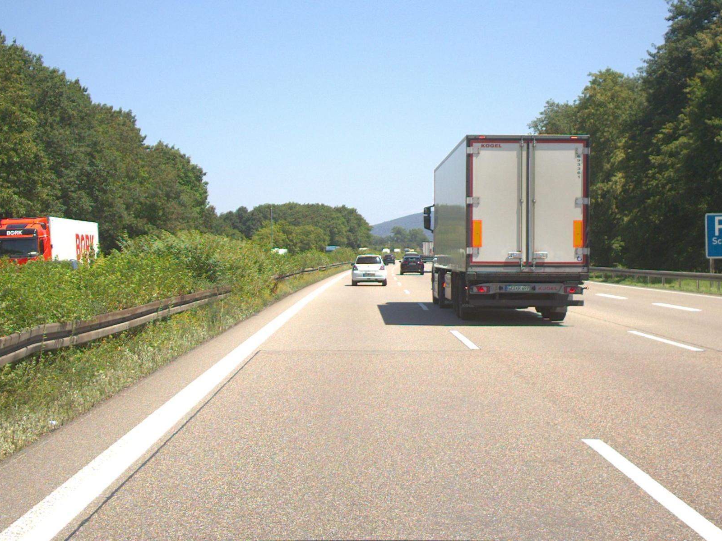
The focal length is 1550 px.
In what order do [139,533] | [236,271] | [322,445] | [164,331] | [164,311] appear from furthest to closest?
[236,271] > [164,311] > [164,331] > [322,445] > [139,533]

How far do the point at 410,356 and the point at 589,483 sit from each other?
12192mm

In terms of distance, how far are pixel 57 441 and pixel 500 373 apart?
8.24 m

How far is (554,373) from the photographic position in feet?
63.8

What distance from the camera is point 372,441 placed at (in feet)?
40.7

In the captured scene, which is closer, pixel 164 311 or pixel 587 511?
pixel 587 511

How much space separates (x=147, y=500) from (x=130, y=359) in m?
9.94

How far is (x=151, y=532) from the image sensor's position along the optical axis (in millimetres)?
8402

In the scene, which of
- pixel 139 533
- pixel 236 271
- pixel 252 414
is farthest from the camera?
pixel 236 271

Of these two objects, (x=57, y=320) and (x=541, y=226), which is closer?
(x=57, y=320)

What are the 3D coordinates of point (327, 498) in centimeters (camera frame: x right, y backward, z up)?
(-21, -959, -141)

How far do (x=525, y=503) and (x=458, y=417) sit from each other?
16.1 ft

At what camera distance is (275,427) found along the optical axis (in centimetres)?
1342

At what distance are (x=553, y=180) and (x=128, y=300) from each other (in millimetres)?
12689

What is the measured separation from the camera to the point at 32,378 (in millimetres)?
14455

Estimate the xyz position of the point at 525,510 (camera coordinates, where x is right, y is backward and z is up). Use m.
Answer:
(0.98, -9.21, -1.42)

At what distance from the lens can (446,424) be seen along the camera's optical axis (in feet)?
45.5

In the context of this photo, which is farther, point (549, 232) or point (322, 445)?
point (549, 232)

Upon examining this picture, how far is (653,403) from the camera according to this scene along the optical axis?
1573 centimetres

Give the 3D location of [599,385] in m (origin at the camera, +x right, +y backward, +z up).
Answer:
(2.76, -17.93, -1.32)

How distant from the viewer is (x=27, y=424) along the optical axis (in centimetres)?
1305

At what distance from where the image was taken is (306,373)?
19289mm

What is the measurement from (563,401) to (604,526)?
736 centimetres
